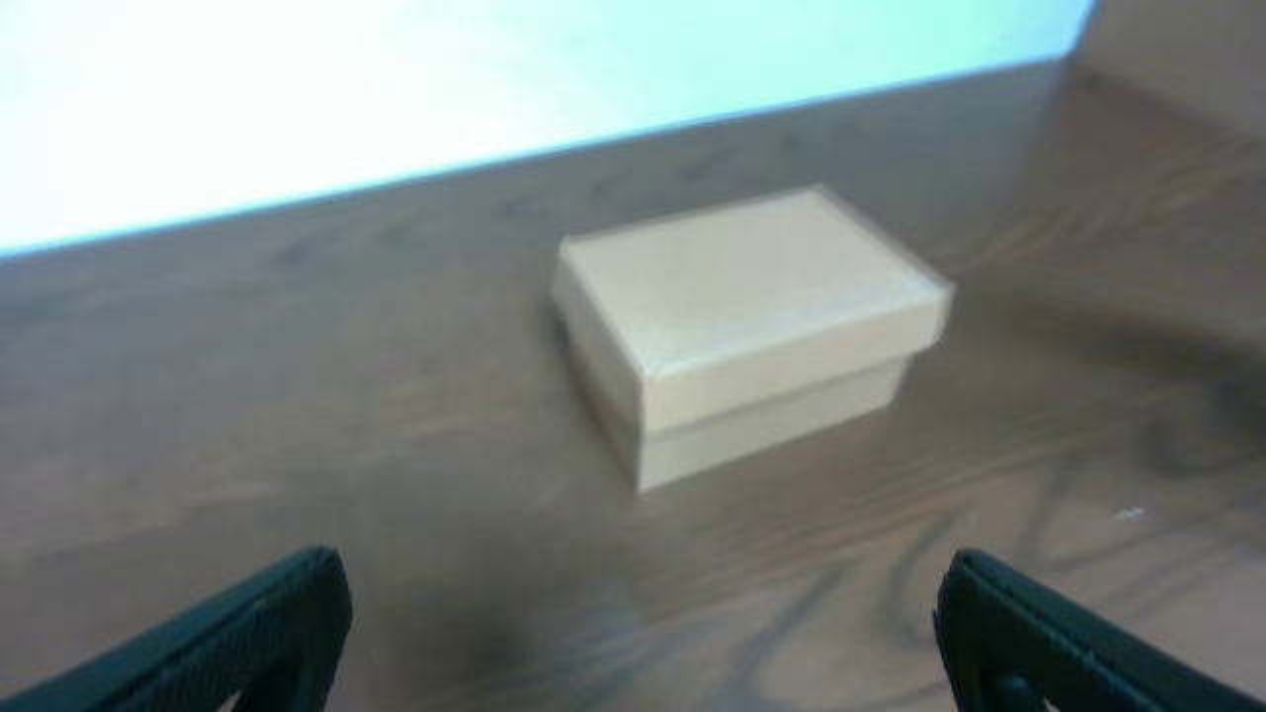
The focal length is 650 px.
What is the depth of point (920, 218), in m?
0.62
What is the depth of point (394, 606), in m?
0.34
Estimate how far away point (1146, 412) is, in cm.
45.0
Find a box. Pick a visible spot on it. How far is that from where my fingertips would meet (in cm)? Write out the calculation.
Where the fingertips would meet: pixel (631, 584), depth ≈ 9.5 cm
Box: pixel (748, 309), depth ≈ 35.7 cm
Ahead = object depth - fingertip depth = 35.7 - 9.5 = 26.2 cm
Right of the fingertips ≈ 6.2 cm
Down from the fingertips ≈ -6.0 cm
Distance = √(ahead² + right² + down²) = √(26.2² + 6.2² + (-6.0)²) = 27.6 cm
